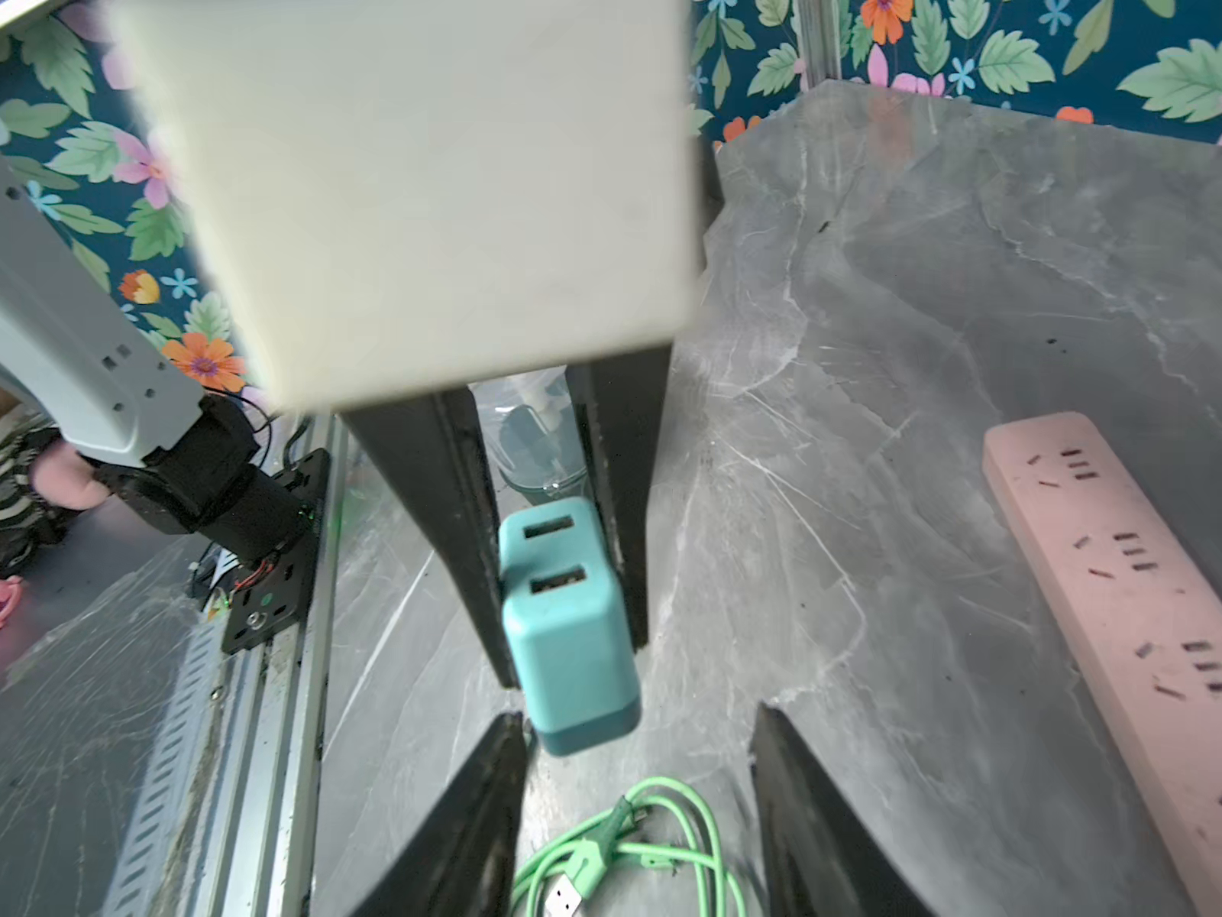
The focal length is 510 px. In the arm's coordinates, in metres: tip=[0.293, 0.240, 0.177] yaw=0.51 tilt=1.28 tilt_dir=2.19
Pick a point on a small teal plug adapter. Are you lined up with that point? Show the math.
Small teal plug adapter: at (570, 643)
Where the gripper would land if it went straight down: (763, 886)
Gap right in the picture ≈ -0.010 m
Gap up in the picture ≈ 0.016 m
Picture right, in the arm's axes = (cos(yaw), sin(yaw)) = (cos(0.51), sin(0.51)) = (0.873, 0.488)
Picture up, in the arm's axes = (-sin(yaw), cos(yaw)) = (-0.488, 0.873)
Move = gap right · picture right + gap up · picture up = -0.010 · (0.873, 0.488) + 0.016 · (-0.488, 0.873) = (-0.017, 0.009) m
New position = tip + move = (0.293, 0.240) + (-0.017, 0.009) = (0.276, 0.249) m
Length of the move = √((-0.017)² + 0.009²) = 0.019 m
Lined up (within 0.02 m)? 0.019 < 0.02, so yes
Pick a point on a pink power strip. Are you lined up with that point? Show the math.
Pink power strip: at (1165, 659)
Where the gripper would land if it went straight down: (763, 886)
Gap right in the picture ≈ 0.156 m
Gap up in the picture ≈ 0.051 m
Picture right, in the arm's axes = (cos(yaw), sin(yaw)) = (cos(0.51), sin(0.51)) = (0.873, 0.488)
Picture up, in the arm's axes = (-sin(yaw), cos(yaw)) = (-0.488, 0.873)
Move = gap right · picture right + gap up · picture up = 0.156 · (0.873, 0.488) + 0.051 · (-0.488, 0.873) = (0.111, 0.121) m
New position = tip + move = (0.293, 0.240) + (0.111, 0.121) = (0.404, 0.361) m
Length of the move = √(0.111² + 0.121²) = 0.164 m
Lined up (within 0.02 m)? 0.164 ≥ 0.02, so no
